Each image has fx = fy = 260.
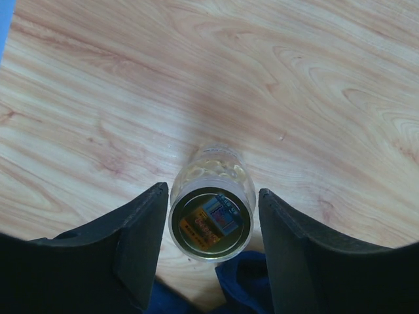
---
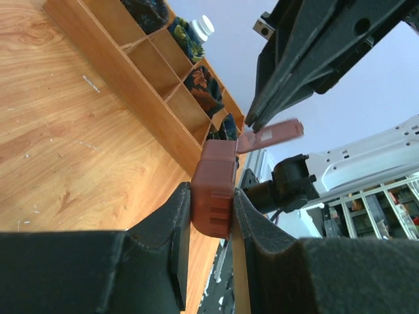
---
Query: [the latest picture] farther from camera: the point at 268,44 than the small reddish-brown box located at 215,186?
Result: yep
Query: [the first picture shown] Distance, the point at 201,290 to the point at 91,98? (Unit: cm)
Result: Approximately 19.4 cm.
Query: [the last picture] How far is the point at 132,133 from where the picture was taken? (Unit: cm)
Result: It's 34.4 cm away.
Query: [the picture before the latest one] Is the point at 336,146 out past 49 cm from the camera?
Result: nope
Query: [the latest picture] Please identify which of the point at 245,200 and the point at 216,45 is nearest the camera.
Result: That would be the point at 245,200.
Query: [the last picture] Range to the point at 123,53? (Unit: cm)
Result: That's 31.6 cm.
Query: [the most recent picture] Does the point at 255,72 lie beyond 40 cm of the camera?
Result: yep
